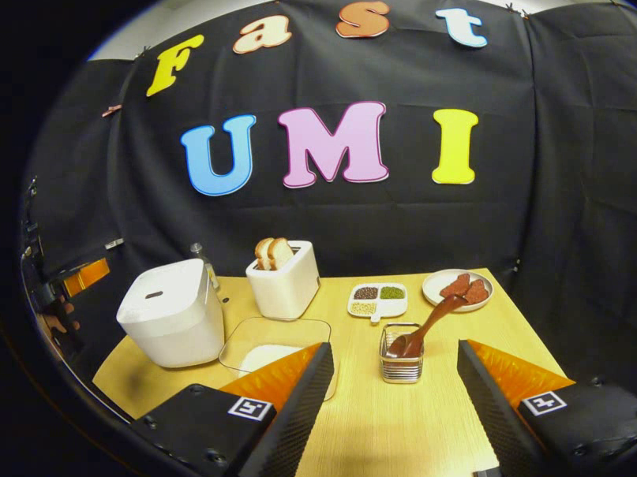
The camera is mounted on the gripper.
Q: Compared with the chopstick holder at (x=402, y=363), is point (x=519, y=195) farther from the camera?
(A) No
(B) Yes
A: B
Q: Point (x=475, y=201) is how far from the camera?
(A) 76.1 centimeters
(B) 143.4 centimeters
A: A
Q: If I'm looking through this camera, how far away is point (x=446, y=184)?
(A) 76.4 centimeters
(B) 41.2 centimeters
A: A
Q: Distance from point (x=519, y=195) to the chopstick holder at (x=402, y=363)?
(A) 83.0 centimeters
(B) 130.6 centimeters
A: A
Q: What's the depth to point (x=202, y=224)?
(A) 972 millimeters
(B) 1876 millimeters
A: A
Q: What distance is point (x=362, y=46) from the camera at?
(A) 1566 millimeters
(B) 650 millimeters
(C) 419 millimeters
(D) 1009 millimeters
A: B
